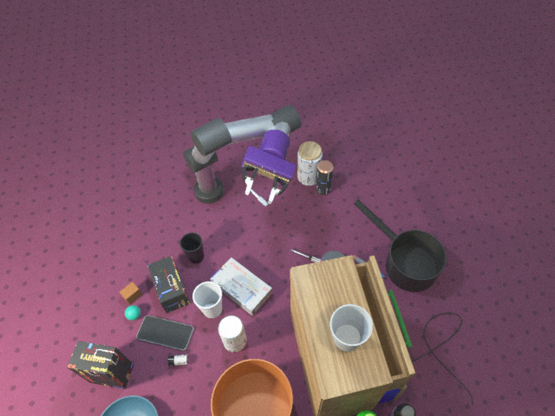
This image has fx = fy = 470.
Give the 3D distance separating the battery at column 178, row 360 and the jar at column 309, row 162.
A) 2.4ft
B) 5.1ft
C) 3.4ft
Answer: A)
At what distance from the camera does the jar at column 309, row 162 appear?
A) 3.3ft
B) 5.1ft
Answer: B)
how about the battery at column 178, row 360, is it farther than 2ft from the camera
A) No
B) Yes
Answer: B)
